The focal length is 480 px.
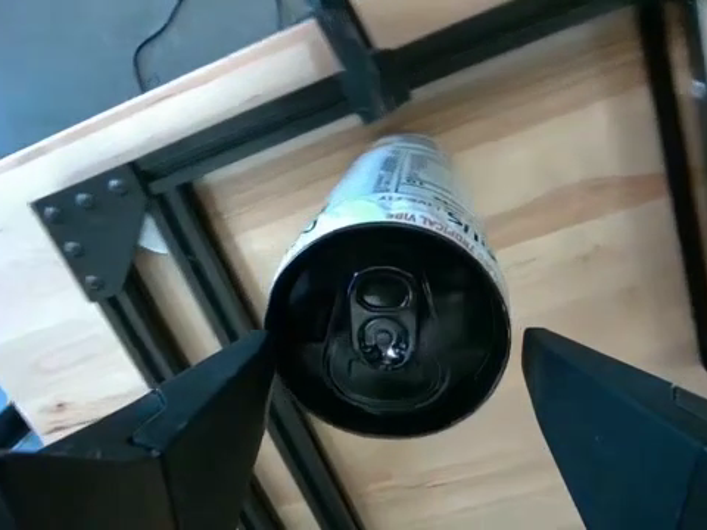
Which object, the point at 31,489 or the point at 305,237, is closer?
the point at 31,489

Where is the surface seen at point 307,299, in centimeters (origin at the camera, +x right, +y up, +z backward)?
(-1.0, -0.8, -10.7)

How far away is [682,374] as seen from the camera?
0.272 metres

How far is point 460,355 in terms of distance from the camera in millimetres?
106

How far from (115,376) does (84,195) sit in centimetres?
11.5

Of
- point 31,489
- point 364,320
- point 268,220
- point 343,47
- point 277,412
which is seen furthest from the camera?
point 277,412

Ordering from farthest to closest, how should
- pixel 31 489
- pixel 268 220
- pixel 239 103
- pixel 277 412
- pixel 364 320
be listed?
1. pixel 277 412
2. pixel 268 220
3. pixel 239 103
4. pixel 364 320
5. pixel 31 489

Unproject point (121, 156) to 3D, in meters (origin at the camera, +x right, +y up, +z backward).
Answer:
(-0.116, 0.054, -0.240)

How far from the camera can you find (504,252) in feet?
0.829

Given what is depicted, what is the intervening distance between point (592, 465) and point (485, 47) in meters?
0.175

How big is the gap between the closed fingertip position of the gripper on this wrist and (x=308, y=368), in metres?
0.022

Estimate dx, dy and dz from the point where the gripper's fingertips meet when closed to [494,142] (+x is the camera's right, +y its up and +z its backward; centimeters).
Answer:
(5.7, 8.0, -12.4)

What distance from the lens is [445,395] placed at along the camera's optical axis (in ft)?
0.350

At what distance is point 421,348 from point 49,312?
0.256m

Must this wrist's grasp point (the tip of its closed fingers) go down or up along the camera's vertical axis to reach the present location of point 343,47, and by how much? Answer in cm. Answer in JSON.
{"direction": "up", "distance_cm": 10.5}

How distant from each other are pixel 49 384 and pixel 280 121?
0.220m

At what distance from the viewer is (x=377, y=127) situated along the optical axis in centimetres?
23.3

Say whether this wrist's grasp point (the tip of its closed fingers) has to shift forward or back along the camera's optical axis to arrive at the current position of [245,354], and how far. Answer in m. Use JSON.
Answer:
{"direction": "back", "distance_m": 0.019}

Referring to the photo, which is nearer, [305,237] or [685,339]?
[305,237]

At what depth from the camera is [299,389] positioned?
0.359ft

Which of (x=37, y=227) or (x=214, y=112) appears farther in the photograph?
(x=37, y=227)

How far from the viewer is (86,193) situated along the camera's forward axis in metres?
0.231

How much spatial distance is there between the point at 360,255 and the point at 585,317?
0.206m

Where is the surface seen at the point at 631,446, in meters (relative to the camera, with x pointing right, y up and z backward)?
(0.042, -0.027, -0.070)

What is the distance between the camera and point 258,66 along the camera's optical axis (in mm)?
220

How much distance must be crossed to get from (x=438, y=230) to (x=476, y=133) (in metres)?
0.152

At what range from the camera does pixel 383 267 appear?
4.08 inches
